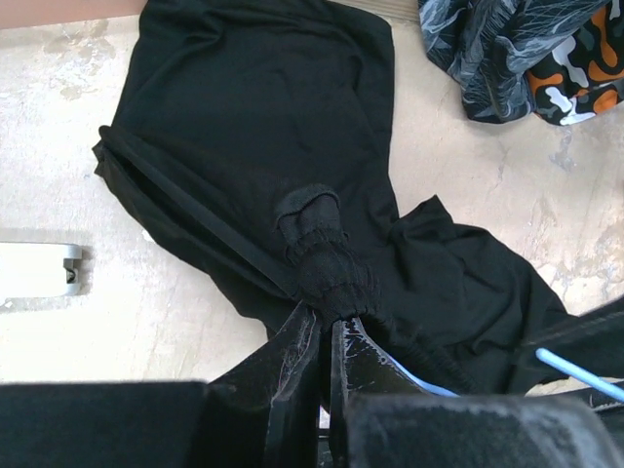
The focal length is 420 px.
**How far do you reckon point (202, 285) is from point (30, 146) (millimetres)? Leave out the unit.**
163

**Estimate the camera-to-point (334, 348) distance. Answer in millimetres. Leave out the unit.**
95

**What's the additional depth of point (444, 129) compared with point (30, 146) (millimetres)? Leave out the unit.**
76

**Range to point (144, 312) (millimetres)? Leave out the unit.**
336

